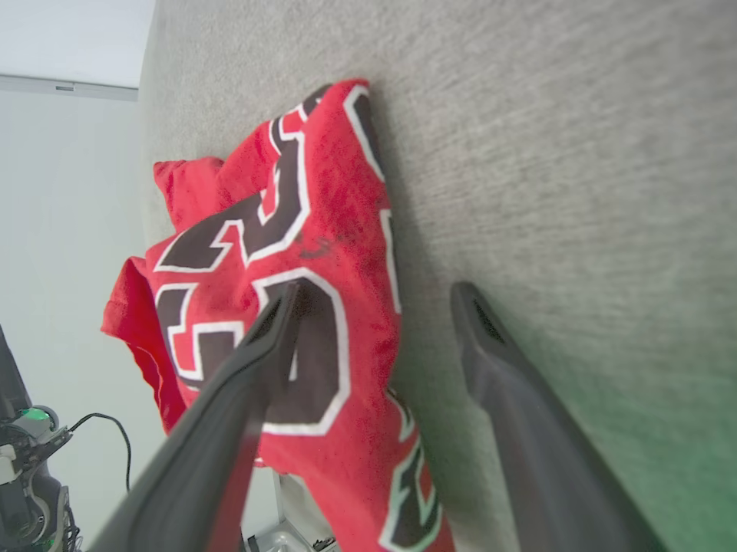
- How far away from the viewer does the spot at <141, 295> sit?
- Around 8.5 in.
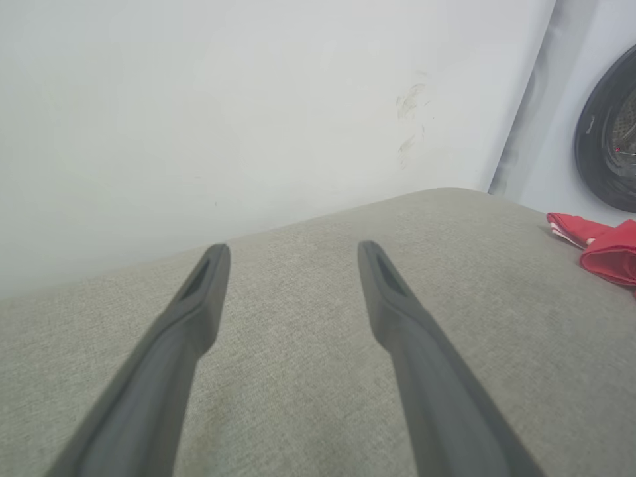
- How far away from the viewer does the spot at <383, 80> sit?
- Around 23.6 in.
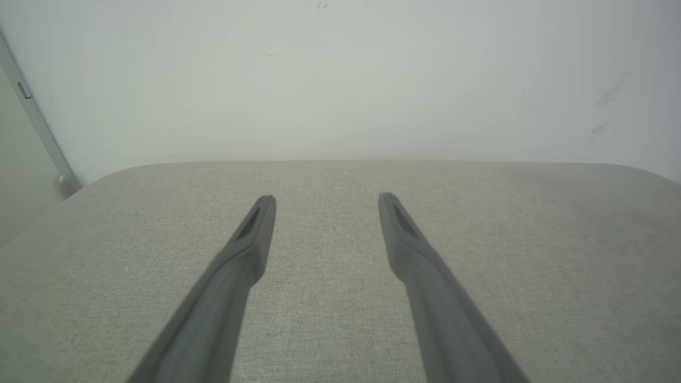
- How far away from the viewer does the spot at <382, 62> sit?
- Around 22.6 in.
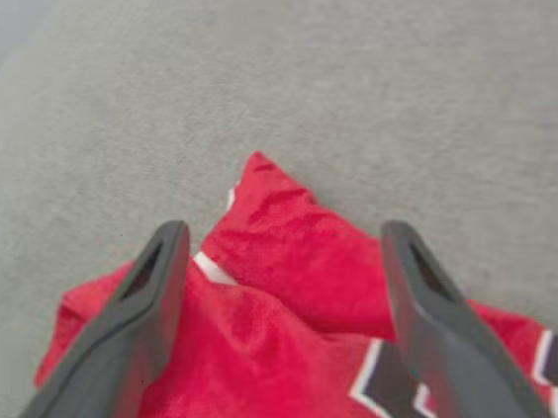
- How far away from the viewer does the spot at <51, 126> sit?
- Around 16.2 in.
